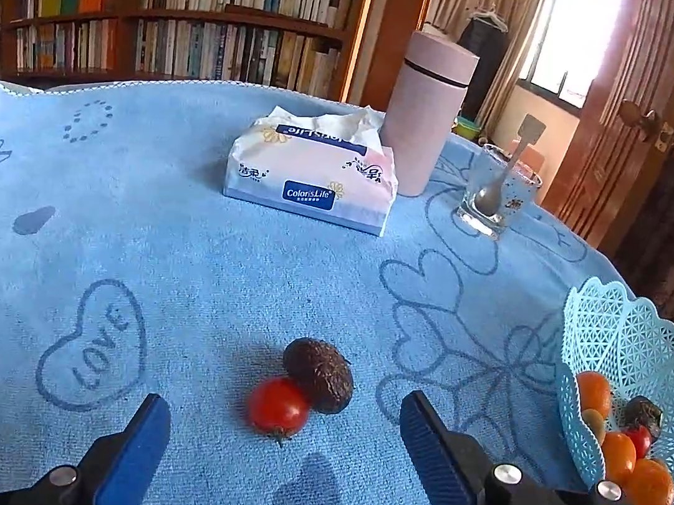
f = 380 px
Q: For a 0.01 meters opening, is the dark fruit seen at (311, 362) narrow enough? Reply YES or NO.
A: NO
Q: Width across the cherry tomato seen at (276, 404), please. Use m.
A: 0.026 meters
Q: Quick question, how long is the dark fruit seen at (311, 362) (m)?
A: 0.036 meters
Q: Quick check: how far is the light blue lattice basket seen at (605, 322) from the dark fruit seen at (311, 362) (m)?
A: 0.258 meters
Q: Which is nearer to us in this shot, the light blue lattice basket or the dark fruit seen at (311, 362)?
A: the dark fruit
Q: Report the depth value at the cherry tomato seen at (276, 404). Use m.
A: 0.158 meters
